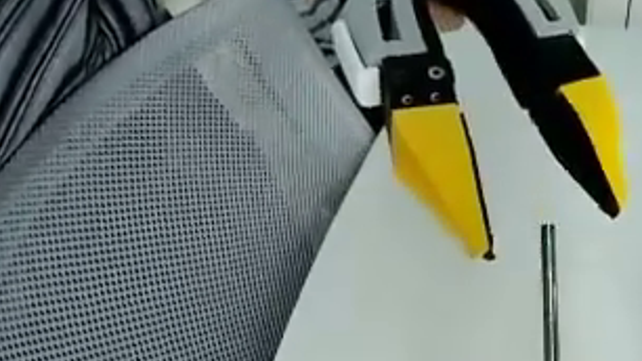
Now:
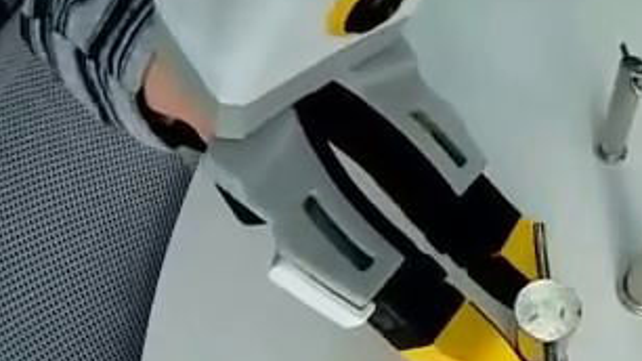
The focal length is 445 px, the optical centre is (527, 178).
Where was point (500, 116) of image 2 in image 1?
[634, 214]
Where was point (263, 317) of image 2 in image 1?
out of view
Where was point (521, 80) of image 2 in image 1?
out of view
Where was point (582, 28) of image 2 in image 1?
out of view
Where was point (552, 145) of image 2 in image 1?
out of view
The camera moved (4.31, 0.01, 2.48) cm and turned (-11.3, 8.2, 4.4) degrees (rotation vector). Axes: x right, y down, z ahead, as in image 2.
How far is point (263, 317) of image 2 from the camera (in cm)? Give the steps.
Match in image 1: out of view, so can't triangulate
Depth by eye: about 17.2 cm
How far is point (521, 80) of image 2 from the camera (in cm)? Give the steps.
Match in image 1: out of view, so can't triangulate
Depth by eye: about 27.8 cm
